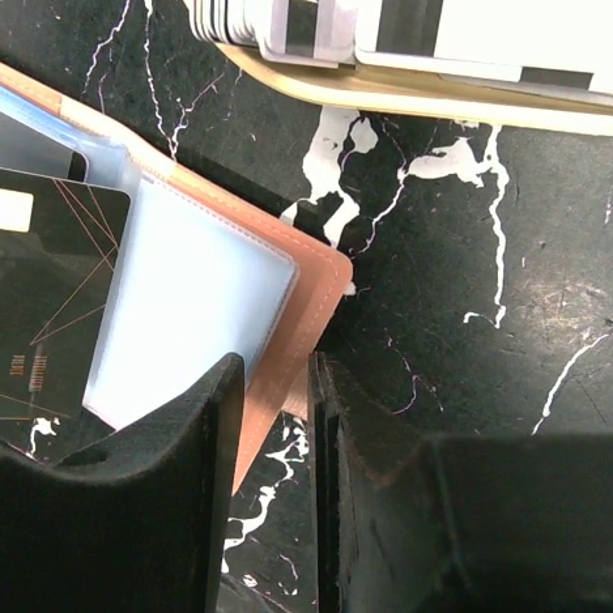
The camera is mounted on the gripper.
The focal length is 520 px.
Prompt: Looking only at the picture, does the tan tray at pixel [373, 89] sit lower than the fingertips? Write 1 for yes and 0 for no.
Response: 0.

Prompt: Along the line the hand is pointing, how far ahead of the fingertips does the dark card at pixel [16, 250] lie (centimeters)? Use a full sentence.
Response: Looking down the gripper's axis, the fingertips are behind the dark card at pixel [16, 250] by 1.7 centimeters.

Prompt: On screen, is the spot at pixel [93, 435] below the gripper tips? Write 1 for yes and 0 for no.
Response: 1.

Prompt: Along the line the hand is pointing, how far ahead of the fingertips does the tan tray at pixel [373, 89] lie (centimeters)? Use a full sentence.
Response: Looking down the gripper's axis, the fingertips are behind the tan tray at pixel [373, 89] by 0.9 centimeters.

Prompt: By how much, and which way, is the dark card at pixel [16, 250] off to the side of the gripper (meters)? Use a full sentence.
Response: To be in line with the dark card at pixel [16, 250], the fingertips should slide 0.068 meters left.

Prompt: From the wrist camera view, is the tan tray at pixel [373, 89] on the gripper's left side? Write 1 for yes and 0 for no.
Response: 0

